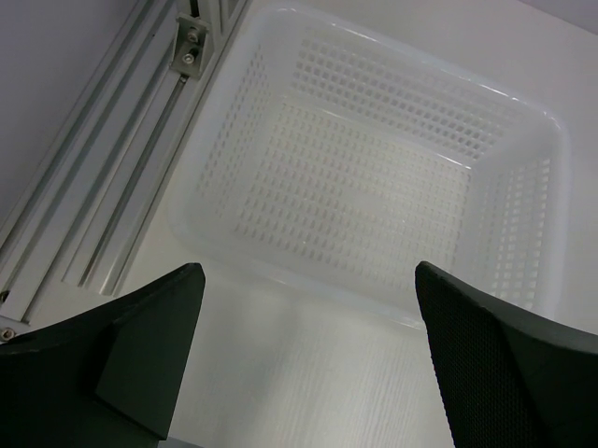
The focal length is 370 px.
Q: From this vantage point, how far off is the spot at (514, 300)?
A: 347 mm, roughly.
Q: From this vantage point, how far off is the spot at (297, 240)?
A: 400 mm, roughly.
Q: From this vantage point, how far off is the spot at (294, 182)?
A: 415 mm, roughly.
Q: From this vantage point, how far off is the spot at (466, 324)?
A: 100 mm, roughly.
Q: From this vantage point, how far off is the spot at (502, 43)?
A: 526 mm, roughly.
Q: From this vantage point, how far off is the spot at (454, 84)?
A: 373 mm, roughly.
